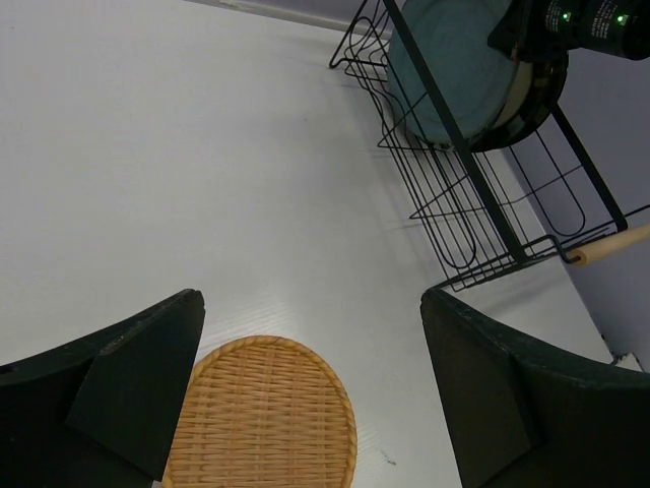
Input: How far is the spot at <120, 219> to the woven plate near <262, 417> in centimetres? Roughly is fine. Tell me briefly.
Output: The estimated distance from the woven plate near <262, 417> to the spot at <120, 219> is 22cm.
Input: How far is the spot at <519, 202> to the worktop near <203, 153> in centimetres? Roughly is fine. Tell me briefly.
Output: The estimated distance from the worktop near <203, 153> to the spot at <519, 202> is 59cm.
Input: How far is the spot at <174, 65> to the spot at <204, 156> in centimetres? Roughly is fine. Tell me briefly.
Output: The estimated distance from the spot at <204, 156> to the spot at <174, 65> is 13cm.
Input: How far is the spot at <205, 375> to the spot at <217, 142> in centimetres? Roughly is fine. Tell me briefly.
Output: The estimated distance from the spot at <217, 142> to the spot at <205, 375> is 26cm.
Input: How far from the camera would you say the woven plate near <262, 417> is in centimetres? Roughly is fine. Tell me briefly.
Output: The woven plate near <262, 417> sits 35cm from the camera.
Input: Determine whether the spot at <217, 142> is located at a distance greater than 22cm from the camera. Return a boolean.
Output: true
Input: Looking at this photo, what's the depth of the worktop near <203, 153> in centimetres? Roughly is fine. Tell me briefly.
Output: The camera is separated from the worktop near <203, 153> by 44cm.
Input: Work out how far the spot at <519, 202> is from the camera's viewpoint. Measure in centimetres. Roughly is fine. Tell me briefly.
Output: The range from the camera to the spot at <519, 202> is 75cm.
